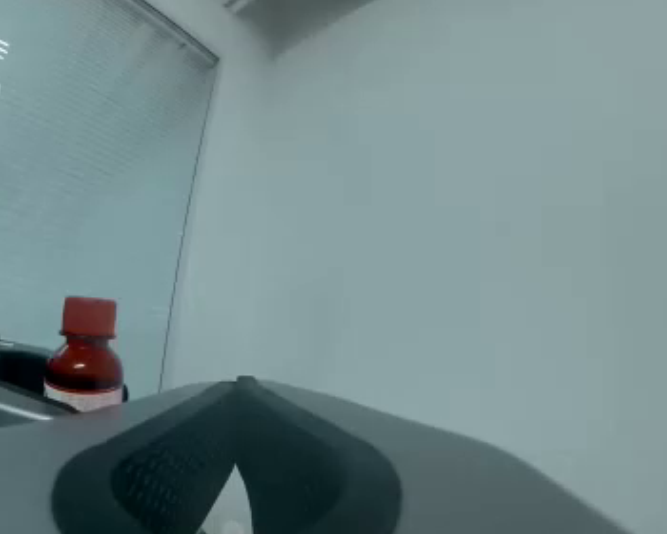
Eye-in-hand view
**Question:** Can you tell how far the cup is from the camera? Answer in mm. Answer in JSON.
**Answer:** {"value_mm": null}

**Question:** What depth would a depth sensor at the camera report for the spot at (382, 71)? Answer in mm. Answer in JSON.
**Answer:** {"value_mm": 916}

